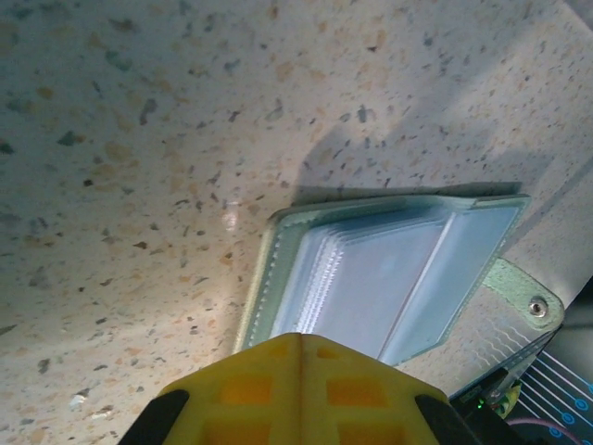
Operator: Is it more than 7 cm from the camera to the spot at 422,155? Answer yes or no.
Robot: Yes.
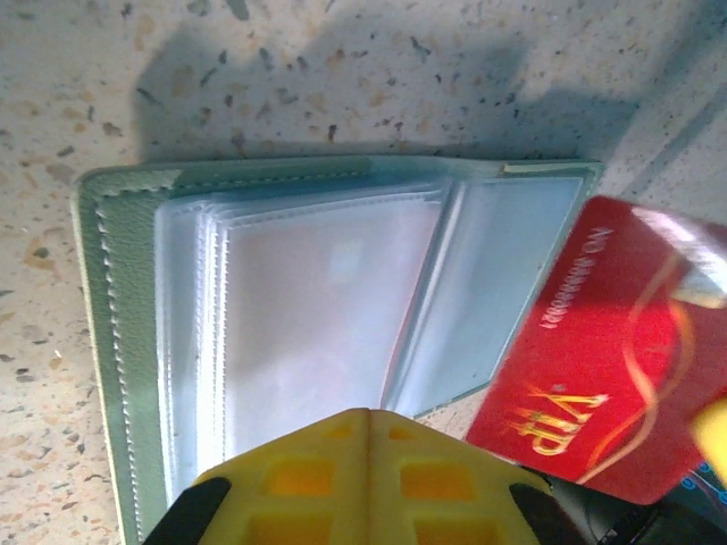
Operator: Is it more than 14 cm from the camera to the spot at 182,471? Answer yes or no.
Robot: No.
